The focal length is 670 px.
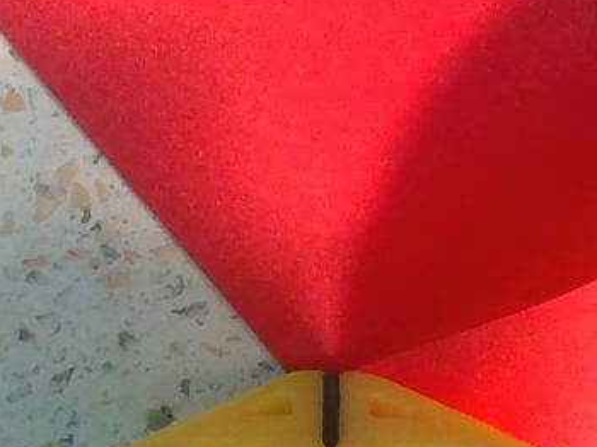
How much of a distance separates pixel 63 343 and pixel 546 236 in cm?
7.2

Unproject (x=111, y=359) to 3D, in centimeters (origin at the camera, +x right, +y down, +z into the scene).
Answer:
(-2.4, 1.8, 9.0)

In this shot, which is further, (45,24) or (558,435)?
(558,435)

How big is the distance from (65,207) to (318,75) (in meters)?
0.037

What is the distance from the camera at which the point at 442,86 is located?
9.4cm

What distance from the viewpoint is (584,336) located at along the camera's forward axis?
10.7 centimetres

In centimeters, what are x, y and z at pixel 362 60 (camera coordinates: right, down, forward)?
(0.9, -2.3, 9.1)

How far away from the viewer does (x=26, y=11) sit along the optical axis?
0.258 ft

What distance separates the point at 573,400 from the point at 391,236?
0.143ft

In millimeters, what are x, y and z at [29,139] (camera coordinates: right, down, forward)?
(-33, -10, 82)

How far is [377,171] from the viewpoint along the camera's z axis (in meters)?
0.094

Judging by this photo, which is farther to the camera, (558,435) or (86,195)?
(558,435)

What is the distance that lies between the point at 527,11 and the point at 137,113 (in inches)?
2.31

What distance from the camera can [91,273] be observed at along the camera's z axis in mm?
87

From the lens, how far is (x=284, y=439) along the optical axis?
0.236 feet

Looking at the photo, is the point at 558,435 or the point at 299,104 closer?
the point at 299,104

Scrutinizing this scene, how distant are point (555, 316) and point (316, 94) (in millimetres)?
52

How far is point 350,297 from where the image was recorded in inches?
3.78

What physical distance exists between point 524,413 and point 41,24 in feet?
0.298

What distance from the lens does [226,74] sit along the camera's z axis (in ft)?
0.282

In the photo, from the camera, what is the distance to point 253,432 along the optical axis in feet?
0.242
